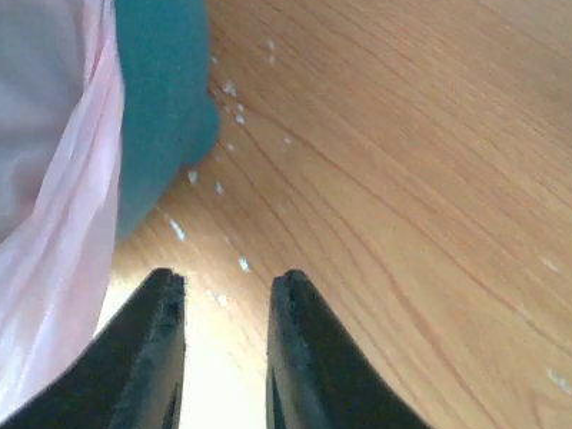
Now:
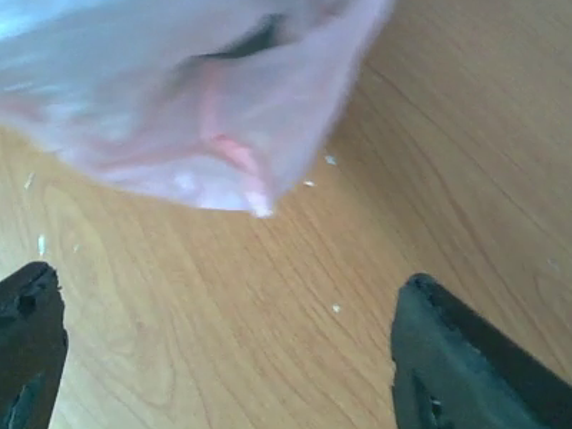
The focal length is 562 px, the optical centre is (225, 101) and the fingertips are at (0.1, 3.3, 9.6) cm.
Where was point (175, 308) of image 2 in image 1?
out of view
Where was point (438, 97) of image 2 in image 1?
[370, 151]
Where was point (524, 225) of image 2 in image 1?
[511, 324]
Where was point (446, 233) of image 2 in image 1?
[401, 349]
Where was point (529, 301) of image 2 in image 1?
out of view
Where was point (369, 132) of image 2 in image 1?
[287, 217]
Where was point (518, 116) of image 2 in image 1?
[487, 158]
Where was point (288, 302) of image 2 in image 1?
out of view
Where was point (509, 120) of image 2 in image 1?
[475, 167]
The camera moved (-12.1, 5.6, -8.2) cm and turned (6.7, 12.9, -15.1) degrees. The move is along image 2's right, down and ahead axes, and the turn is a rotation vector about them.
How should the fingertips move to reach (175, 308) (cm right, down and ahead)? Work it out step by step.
In image 1: out of view, so can't triangulate
Estimated depth ≈ 27.7 cm
Right of the camera = (x - centre x) × depth / focal length = (175 - 225) × 27.7 / 562 = -2.5 cm
Down from the camera = (y - centre y) × depth / focal length = (308 - 101) × 27.7 / 562 = 10.2 cm
From the fingertips = (right, down, depth) - fingertips = (-2.5, 10.2, 27.7) - (0.1, 3.3, 9.6) = (-2.6, 6.9, 18.1) cm
Between the fingers? no
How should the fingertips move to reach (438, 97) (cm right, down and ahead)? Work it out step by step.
In image 1: (370, 151)
Lens distortion: small
Corrected for the turn = (370, 151) rotated by (-6.7, -12.9, 15.1) degrees = (217, 235)
Disparity in x = 217 - 438 = -221 px
Pixels from centre = 217 - 225 = -8 px
Depth = (focal length × move right - pixels from centre × move ahead) / disparity = (562 × (-12.1) - (-8) × (-8.2)) / (-221) = (-6800.2 - 65.6) / (-221) = -6865.8 / (-221) = 31.1 cm
Right of the camera = (x - centre x) × depth / focal length = (438 - 225) × 31.1 / 562 = 11.8 cm
Down from the camera = (y - centre y) × depth / focal length = (97 - 101) × 31.1 / 562 = -0.2 cm
From the fingertips = (right, down, depth) - fingertips = (11.8, -0.2, 31.1) - (0.1, 3.3, 9.6) = (11.7, -3.5, 21.5) cm
Between the fingers? no
